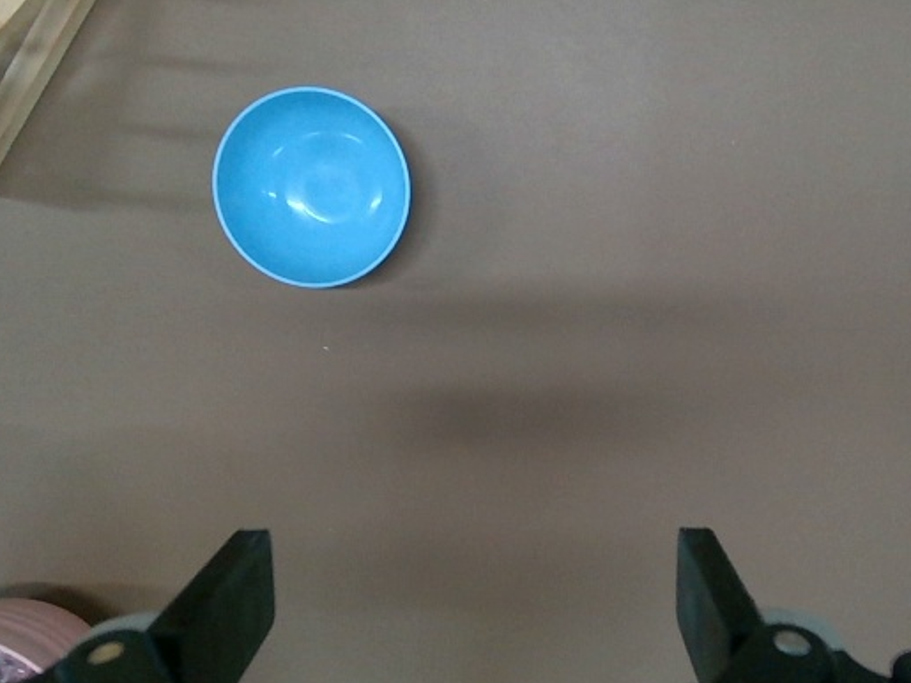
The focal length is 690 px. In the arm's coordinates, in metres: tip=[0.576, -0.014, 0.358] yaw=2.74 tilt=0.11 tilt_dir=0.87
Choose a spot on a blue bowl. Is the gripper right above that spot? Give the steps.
Blue bowl: pixel (308, 170)
Spot straight below the gripper: (522, 274)
Offset right in the picture ≈ -0.154 m
Offset up in the picture ≈ 0.080 m
Picture right, in the arm's axes = (cos(yaw), sin(yaw)) = (cos(2.74), sin(2.74)) = (-0.920, 0.391)
Picture up, in the arm's axes = (-sin(yaw), cos(yaw)) = (-0.391, -0.920)
Move = offset right × picture right + offset up × picture up = -0.154 × (-0.920, 0.391) + 0.080 × (-0.391, -0.920) = (0.110, -0.134) m
Target = tip + move = (0.576, -0.014) + (0.110, -0.134) = (0.686, -0.148) m
Length of the move = √(0.110² + (-0.134)²) = 0.173 m
Lined up (within 0.02 m)? 0.173 ≥ 0.02, so no
